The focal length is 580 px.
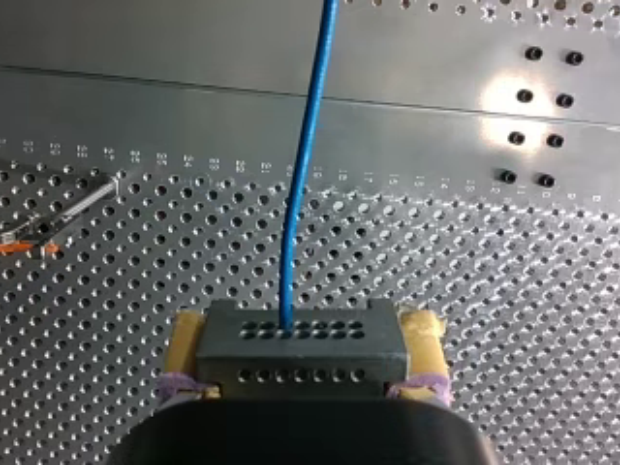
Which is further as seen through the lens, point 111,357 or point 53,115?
point 111,357

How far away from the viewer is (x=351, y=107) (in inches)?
17.30

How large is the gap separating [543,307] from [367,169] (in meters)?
0.191

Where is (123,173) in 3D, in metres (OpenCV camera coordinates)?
(-0.145, -0.046, 0.452)

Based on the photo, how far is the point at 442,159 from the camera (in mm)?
453

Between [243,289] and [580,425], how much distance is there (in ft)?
1.069

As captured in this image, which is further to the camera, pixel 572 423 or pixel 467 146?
pixel 572 423

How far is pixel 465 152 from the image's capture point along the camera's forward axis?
0.452 meters

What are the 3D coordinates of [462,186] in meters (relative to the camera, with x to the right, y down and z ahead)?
(0.119, -0.035, 0.459)

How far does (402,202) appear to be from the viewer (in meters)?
0.462

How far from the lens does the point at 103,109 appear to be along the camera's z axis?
43.5 cm

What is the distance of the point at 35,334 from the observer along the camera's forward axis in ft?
1.585

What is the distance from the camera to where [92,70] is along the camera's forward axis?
42.7cm

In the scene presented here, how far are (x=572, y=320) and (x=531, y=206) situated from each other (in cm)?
10.9

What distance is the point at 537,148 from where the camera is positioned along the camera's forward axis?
45.2 centimetres

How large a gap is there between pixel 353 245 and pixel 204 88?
16.7cm

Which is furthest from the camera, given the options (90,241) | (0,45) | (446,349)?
(446,349)

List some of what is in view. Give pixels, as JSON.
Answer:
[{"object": "grey perforated connector block", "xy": [303, 355]}, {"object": "blue cable", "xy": [303, 165]}]
